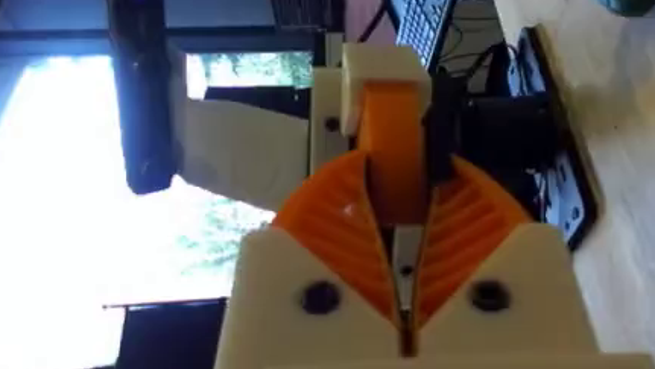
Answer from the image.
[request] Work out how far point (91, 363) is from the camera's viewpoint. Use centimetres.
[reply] 323 centimeters
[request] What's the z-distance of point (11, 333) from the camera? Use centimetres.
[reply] 330 centimeters
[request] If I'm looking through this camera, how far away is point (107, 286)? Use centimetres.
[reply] 340 centimeters
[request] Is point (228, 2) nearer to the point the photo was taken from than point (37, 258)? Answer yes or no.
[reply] no
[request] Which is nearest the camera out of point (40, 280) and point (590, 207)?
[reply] point (590, 207)
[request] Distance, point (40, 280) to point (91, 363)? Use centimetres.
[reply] 59 centimeters
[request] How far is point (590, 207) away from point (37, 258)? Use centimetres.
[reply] 363 centimeters
